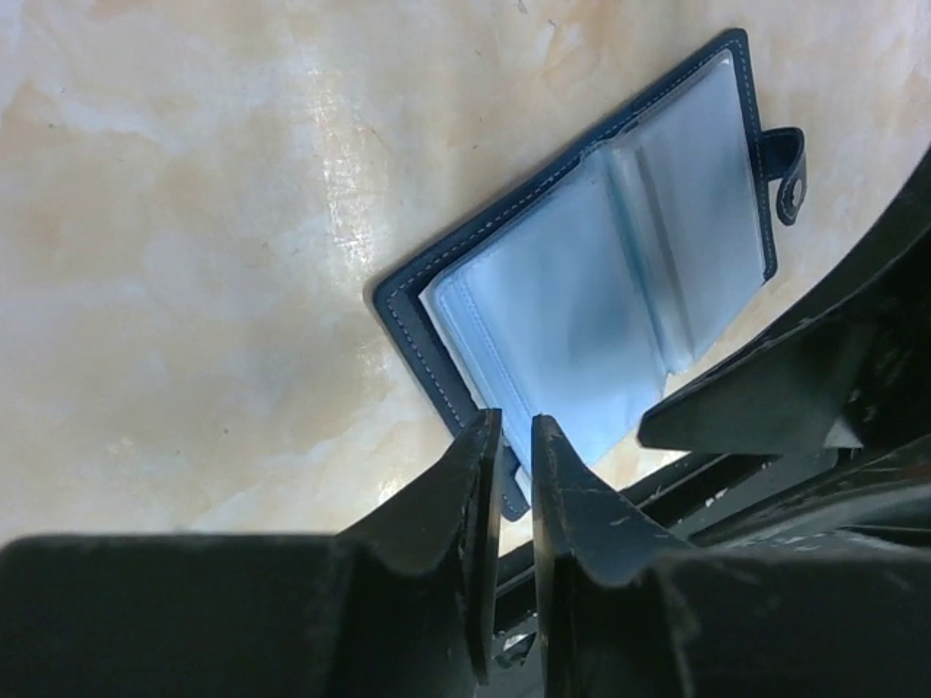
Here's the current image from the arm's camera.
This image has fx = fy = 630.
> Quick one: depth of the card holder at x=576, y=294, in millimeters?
191
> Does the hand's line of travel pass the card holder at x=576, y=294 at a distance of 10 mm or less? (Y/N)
N
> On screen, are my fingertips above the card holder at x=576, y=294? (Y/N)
N
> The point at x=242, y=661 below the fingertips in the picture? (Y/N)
Y
